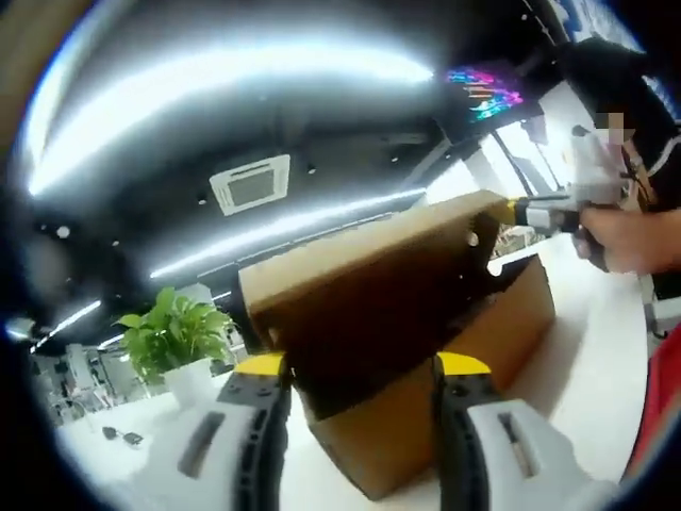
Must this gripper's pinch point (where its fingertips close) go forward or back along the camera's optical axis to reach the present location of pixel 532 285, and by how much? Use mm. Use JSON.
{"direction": "forward", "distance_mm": 68}

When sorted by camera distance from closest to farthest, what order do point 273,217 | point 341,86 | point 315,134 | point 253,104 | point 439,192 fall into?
point 253,104, point 341,86, point 315,134, point 273,217, point 439,192

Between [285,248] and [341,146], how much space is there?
3030 millimetres

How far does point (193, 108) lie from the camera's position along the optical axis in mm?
1189

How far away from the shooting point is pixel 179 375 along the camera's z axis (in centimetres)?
38.1

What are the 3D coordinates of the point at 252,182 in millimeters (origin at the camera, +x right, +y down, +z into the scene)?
(-1235, -920, 2369)

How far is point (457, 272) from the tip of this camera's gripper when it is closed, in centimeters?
24.3

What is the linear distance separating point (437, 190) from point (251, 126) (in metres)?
4.607

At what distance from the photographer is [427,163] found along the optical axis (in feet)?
14.038

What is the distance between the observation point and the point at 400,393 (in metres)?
0.117

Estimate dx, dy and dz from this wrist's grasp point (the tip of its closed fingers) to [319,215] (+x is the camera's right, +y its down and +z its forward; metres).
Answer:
(-0.737, -0.943, 4.323)

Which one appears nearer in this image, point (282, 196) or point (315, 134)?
point (315, 134)

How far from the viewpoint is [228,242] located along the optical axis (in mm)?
3449

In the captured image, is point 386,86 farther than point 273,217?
No

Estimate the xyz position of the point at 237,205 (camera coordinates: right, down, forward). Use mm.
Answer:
(-1584, -719, 2651)

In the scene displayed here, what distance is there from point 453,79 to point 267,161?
204.1 centimetres

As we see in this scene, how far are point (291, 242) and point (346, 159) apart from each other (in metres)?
2.691

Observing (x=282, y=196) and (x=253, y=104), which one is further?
(x=282, y=196)

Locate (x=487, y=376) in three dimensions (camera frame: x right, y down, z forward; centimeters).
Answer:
(5.7, 5.1, 7.6)

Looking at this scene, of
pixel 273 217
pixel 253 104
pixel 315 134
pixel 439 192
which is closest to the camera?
pixel 253 104

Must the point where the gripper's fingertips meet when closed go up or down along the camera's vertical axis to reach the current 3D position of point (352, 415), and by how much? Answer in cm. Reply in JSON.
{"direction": "down", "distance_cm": 3.8}

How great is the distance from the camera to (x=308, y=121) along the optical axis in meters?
2.135

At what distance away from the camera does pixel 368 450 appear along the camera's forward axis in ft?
0.327

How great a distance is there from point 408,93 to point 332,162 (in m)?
1.483

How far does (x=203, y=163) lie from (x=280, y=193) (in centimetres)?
122.6

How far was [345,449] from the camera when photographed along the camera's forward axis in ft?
0.319

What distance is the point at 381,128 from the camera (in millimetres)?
2795
